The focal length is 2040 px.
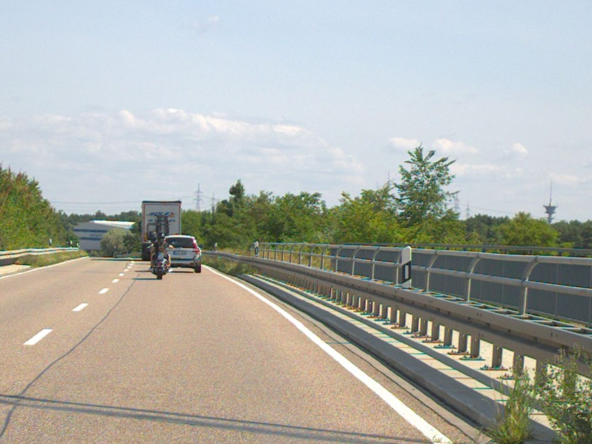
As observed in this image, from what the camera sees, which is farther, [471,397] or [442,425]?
[471,397]

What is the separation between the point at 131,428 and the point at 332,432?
158cm

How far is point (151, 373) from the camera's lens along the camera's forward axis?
72.1 ft

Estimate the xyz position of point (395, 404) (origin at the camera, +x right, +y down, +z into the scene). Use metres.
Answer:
(0.89, 1.62, 18.34)

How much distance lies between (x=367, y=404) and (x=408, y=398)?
3.03 ft

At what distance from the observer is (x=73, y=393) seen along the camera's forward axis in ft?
62.4

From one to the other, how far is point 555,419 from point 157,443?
3.40m

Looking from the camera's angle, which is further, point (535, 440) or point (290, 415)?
point (290, 415)

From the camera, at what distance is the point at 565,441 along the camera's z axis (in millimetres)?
14423

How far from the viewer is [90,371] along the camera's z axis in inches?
872

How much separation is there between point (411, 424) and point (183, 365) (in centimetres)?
746

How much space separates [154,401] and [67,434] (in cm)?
297

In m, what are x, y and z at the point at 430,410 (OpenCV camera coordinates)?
(1.18, 1.65, 17.98)

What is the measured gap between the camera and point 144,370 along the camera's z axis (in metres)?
22.3

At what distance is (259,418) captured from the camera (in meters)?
16.9

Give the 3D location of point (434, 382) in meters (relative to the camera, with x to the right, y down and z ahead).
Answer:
(1.37, 1.58, 20.15)

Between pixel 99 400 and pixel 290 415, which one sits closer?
pixel 290 415

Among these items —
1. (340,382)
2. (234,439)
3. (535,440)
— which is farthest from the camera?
(340,382)

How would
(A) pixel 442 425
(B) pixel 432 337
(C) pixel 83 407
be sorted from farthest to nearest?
(B) pixel 432 337, (C) pixel 83 407, (A) pixel 442 425

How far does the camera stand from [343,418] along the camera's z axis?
17.0 meters

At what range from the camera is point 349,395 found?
63.8ft

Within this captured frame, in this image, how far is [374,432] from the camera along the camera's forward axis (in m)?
15.8

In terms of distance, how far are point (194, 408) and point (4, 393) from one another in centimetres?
220
